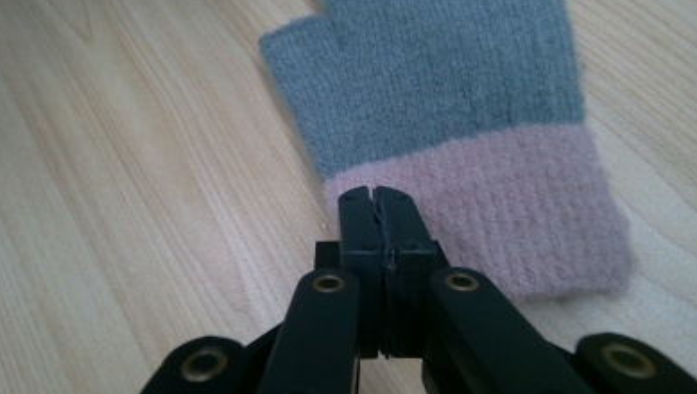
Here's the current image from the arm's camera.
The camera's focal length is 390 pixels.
> How much depth separates the point at 85,199 from the point at 43,9?
About 2.7 centimeters.
> What's the distance to the point at 137,260 from the camera position?
About 14.1 centimeters.
> Can you tell how far the point at 434,65 is from the camera?
About 13.6 centimeters.
